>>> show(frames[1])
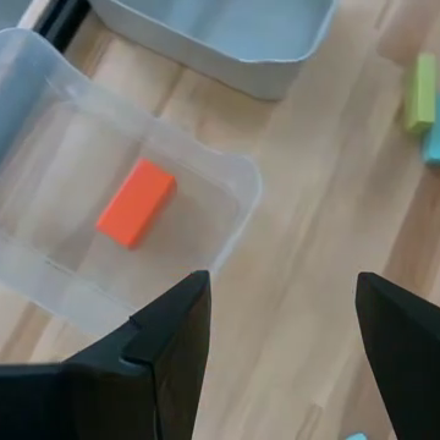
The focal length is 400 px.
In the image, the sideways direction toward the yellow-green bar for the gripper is right.
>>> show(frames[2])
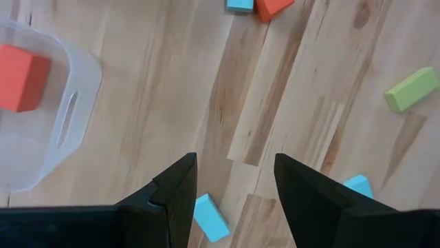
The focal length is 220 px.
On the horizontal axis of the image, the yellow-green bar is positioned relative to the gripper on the right.
